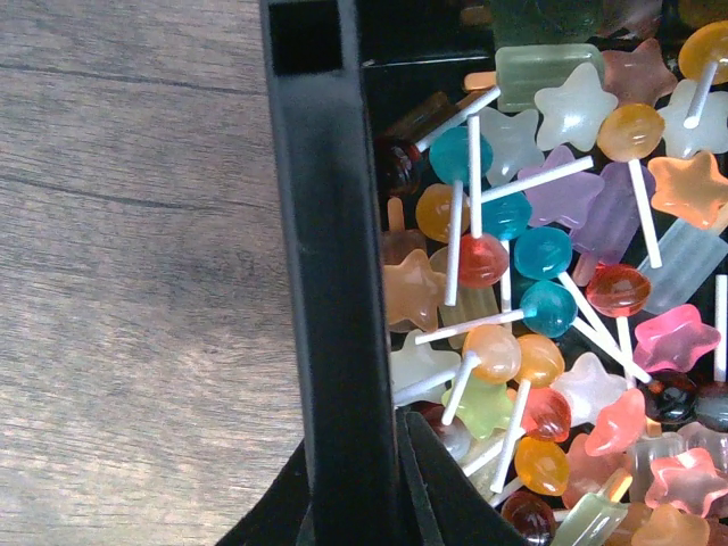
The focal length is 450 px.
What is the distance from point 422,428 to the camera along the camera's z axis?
8.3cm

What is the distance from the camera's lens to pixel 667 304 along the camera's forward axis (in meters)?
0.124

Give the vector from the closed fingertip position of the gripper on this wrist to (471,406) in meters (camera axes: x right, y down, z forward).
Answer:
(0.027, 0.000, 0.025)

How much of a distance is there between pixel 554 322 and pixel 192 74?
11.7 cm

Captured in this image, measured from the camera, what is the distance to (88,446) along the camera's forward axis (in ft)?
0.423

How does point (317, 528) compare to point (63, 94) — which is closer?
point (317, 528)

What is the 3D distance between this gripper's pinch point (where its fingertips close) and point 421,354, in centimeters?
3.2

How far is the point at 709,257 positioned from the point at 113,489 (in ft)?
0.600

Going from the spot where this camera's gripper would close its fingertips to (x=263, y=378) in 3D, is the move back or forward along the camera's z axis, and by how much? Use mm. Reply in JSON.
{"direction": "forward", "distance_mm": 33}

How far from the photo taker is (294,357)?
0.128 meters

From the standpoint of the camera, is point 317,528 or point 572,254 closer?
point 317,528

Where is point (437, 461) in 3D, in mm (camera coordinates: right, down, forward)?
(11, 28, 69)

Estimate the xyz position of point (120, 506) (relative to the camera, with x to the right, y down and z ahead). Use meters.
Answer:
(-0.074, 0.068, 0.131)

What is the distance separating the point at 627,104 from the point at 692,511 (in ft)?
0.360

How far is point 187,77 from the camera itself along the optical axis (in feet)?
0.393

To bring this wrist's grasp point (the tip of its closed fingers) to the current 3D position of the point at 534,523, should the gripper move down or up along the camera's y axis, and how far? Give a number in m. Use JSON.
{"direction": "down", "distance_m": 0.033}

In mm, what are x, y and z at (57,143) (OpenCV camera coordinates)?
(-85, -36, 121)

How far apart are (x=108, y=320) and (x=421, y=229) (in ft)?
0.301

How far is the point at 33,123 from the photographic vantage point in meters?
0.120

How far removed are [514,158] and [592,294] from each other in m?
0.042

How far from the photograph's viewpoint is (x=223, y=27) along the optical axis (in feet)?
0.390

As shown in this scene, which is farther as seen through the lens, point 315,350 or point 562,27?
point 562,27

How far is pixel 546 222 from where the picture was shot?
4.56 inches

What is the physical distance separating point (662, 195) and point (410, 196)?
0.217 ft

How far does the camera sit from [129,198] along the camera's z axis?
4.82 inches
